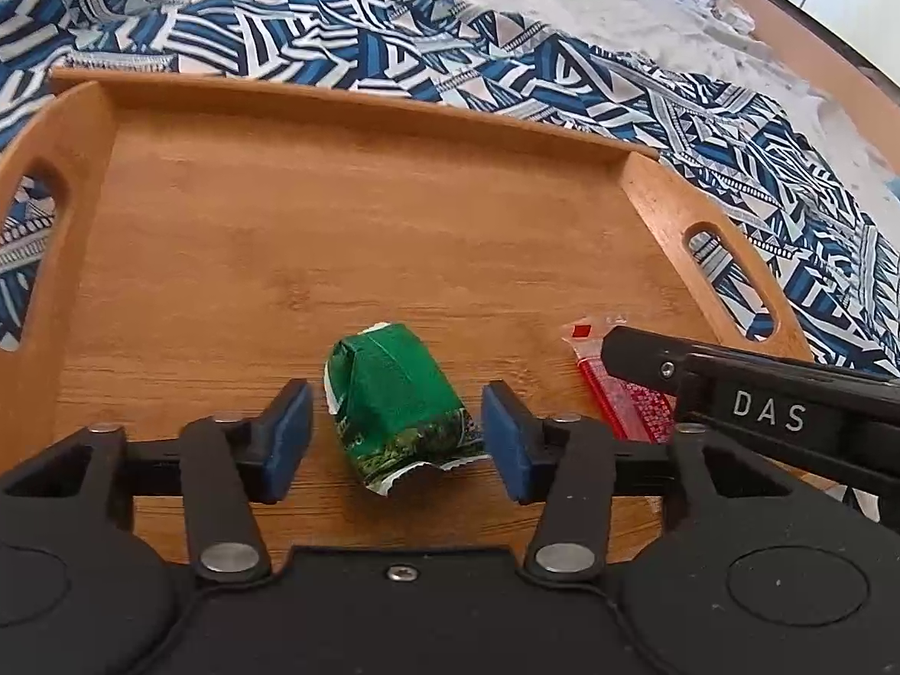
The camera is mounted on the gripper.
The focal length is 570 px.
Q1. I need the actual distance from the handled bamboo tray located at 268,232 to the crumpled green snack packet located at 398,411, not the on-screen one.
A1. Approximately 0.11 metres.

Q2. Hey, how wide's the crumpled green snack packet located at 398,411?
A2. Approximately 0.03 metres.

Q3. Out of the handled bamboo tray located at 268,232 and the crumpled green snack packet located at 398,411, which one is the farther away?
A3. The handled bamboo tray.

